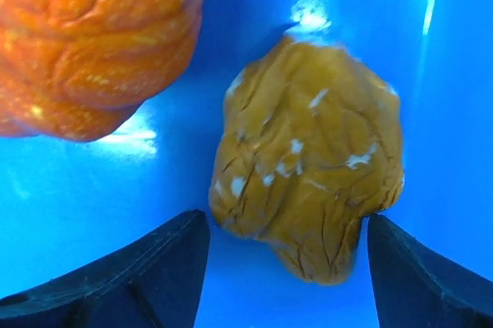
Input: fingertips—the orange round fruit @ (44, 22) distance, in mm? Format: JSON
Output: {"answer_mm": 97}
